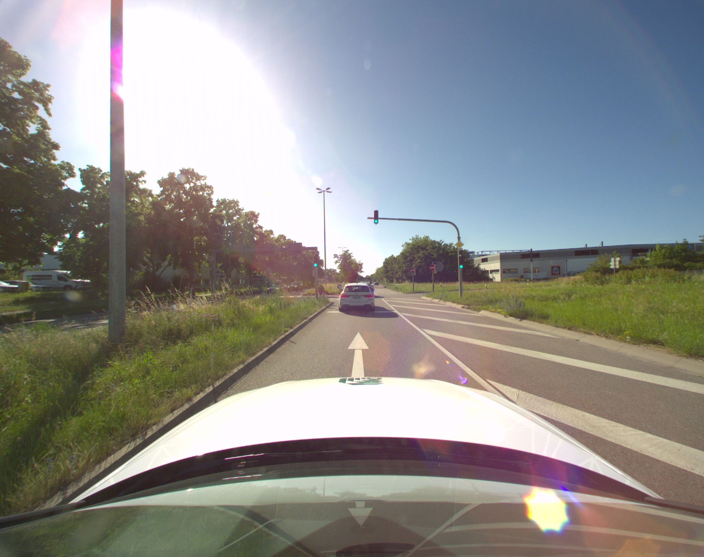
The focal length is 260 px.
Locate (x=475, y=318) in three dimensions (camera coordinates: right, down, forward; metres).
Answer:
(4.85, 1.66, 10.75)

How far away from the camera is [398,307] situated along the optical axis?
1503 centimetres

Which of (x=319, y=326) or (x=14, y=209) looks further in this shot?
(x=14, y=209)

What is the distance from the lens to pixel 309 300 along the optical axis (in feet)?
50.9

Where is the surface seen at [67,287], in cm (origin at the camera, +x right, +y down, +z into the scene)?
(-3161, 111, 2879)

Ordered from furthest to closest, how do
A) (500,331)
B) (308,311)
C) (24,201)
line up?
(24,201) > (308,311) > (500,331)

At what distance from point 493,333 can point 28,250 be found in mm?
29198

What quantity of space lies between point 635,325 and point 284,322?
922cm

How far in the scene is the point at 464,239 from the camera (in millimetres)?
17214

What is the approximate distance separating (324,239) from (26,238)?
26331 mm

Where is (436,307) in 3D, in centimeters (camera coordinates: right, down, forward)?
(463, 174, 1532)

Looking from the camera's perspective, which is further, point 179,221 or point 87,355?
point 179,221

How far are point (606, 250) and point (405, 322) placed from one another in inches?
2915

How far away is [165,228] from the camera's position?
30371mm

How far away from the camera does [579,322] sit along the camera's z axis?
7.59 meters

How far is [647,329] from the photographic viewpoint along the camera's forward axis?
6.14 metres

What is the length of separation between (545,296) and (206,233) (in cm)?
3691

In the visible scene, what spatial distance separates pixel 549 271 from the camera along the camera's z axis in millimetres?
64741

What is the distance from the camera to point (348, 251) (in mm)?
76018

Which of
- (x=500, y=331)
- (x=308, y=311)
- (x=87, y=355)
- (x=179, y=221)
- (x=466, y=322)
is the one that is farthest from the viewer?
(x=179, y=221)

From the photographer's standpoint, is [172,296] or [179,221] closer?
[172,296]

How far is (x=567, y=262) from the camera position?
63.0 meters

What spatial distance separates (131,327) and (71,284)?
1401 inches
